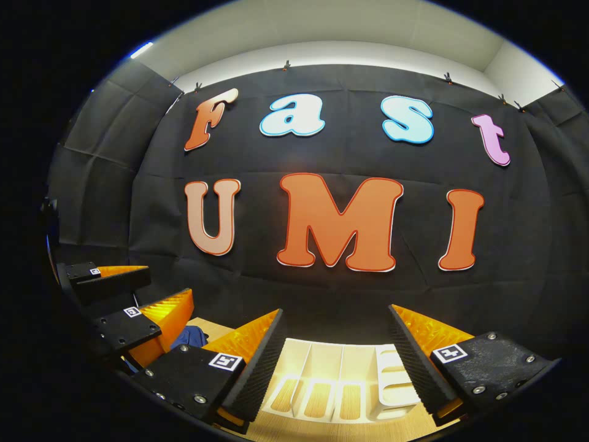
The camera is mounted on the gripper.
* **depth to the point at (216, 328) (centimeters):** 69
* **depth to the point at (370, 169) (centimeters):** 50
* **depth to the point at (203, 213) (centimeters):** 68
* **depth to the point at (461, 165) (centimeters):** 42
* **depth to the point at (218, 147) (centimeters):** 65
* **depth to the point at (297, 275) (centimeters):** 58
